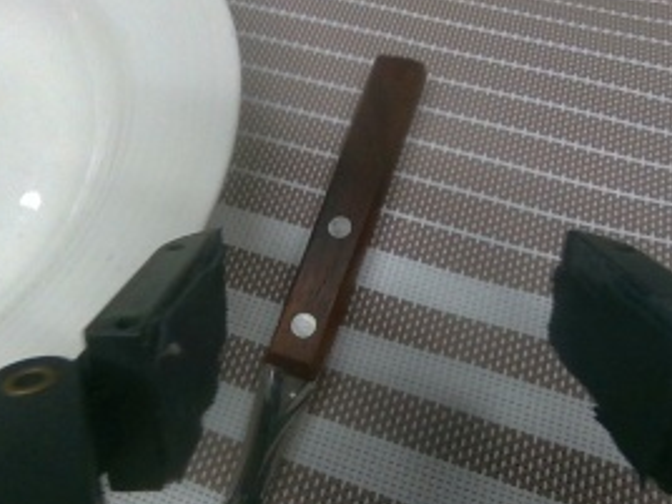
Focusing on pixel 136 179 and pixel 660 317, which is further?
pixel 136 179

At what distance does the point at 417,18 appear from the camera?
0.184m

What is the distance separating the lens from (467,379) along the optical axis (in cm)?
12.8

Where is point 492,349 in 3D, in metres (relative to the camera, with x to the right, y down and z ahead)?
(0.037, 0.023, 0.131)

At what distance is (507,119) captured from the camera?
6.34 inches

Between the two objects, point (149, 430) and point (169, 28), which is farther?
point (169, 28)

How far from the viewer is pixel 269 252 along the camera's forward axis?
144 mm

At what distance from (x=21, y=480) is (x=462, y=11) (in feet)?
0.607

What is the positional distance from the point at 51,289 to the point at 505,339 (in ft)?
0.337

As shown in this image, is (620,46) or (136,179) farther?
(620,46)

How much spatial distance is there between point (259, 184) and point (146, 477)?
0.096m

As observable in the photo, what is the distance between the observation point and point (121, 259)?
11.2cm

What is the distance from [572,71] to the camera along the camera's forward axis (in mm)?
169

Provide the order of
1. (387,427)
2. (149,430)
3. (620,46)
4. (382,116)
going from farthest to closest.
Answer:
1. (620,46)
2. (382,116)
3. (387,427)
4. (149,430)

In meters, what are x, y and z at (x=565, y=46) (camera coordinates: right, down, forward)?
(0.074, -0.067, 0.175)

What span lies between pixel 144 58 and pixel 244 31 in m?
0.052

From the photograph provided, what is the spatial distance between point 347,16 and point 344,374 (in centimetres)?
12.3

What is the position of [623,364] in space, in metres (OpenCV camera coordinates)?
(0.041, 0.016, 0.079)

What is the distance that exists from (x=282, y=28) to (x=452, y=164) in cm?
7.7

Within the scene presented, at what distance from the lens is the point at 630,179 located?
15.0 centimetres

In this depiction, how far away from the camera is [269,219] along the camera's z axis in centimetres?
14.9

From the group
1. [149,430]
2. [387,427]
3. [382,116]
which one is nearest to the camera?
[149,430]

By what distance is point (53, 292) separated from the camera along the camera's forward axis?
11.4 centimetres
